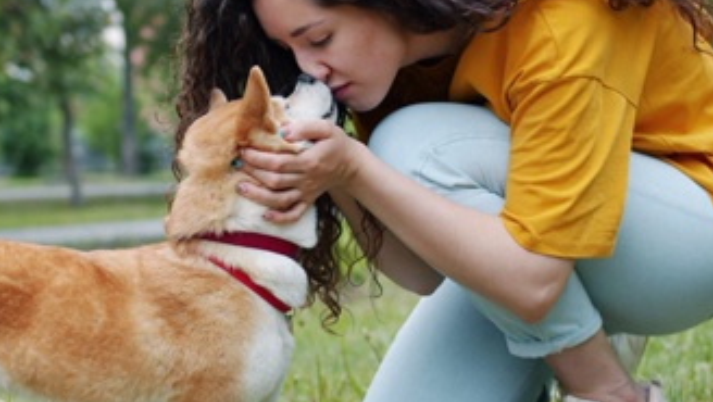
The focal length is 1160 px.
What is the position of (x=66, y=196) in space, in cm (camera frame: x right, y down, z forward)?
(-649, -10, 2552)

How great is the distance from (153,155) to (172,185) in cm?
4272

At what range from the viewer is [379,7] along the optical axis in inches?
106

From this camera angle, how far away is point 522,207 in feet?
8.43

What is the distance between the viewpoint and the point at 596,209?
2.56 m

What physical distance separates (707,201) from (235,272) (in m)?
1.14

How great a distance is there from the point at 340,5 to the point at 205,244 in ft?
2.07

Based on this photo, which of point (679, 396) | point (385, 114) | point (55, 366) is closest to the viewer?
point (55, 366)

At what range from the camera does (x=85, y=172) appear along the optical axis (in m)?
48.5

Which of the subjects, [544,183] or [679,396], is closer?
[544,183]

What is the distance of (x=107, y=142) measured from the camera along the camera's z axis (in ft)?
173

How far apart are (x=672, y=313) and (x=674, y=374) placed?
132 cm

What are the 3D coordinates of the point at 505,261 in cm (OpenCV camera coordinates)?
(32, 13, 254)

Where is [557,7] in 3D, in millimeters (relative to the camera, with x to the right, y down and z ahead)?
(439, -427, 2627)

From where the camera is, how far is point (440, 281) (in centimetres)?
324

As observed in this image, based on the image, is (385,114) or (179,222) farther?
(385,114)

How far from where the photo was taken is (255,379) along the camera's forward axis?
2600mm

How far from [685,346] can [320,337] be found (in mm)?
1710

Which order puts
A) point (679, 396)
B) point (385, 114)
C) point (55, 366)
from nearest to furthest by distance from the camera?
point (55, 366), point (385, 114), point (679, 396)

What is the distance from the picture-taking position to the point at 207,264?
2661 millimetres

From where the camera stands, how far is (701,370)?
4169 millimetres

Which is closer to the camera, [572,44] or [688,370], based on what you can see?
[572,44]

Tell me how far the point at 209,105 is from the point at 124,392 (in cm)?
79
